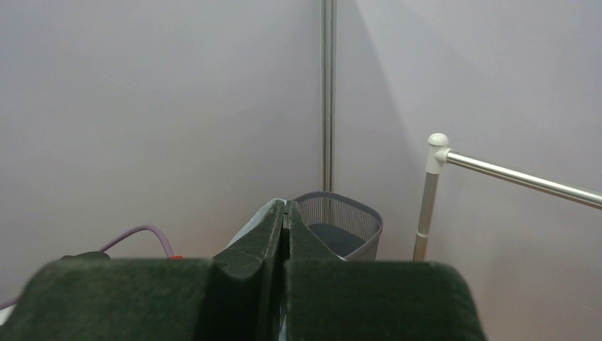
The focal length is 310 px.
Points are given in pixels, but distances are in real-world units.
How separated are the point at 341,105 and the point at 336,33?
0.658 ft

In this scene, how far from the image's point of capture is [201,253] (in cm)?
86.7

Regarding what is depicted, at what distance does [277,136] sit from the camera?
88.9cm

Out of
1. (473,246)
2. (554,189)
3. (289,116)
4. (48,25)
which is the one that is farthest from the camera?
(289,116)

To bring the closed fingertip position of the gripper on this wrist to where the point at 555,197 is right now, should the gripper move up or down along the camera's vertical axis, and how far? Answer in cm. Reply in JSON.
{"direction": "down", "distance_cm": 3.3}

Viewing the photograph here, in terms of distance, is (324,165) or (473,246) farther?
(324,165)

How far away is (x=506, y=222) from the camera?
2.082ft

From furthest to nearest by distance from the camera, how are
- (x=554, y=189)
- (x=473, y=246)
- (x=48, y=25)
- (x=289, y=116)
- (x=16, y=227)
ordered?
(x=289, y=116), (x=473, y=246), (x=16, y=227), (x=48, y=25), (x=554, y=189)

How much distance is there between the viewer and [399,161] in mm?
810

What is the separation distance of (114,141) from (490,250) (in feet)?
2.811

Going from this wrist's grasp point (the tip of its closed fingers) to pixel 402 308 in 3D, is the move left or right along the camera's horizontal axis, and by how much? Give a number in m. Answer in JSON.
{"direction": "right", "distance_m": 0.016}

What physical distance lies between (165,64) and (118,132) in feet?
0.578

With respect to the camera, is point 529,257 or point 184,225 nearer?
point 529,257

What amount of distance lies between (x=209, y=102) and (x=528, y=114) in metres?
0.665

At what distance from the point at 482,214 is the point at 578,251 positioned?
0.166m

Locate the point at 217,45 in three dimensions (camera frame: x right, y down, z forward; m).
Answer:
(-0.187, -0.287, 0.705)

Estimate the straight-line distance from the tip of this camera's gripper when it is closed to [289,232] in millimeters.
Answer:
48

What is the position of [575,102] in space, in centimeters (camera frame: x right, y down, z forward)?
(45.4, -10.9, 49.5)

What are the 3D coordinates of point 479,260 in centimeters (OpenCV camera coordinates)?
(42.5, 21.3, 70.7)

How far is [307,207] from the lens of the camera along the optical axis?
85.6cm

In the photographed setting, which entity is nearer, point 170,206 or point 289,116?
point 170,206

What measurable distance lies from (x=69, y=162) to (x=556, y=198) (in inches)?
36.90

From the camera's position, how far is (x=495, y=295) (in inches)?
27.54

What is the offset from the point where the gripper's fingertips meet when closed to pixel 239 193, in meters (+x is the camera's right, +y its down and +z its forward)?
(-0.162, 0.051, 0.728)

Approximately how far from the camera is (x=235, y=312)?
0.159 feet

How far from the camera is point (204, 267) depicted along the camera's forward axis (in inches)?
1.35

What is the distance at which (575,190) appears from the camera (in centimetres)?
35.4
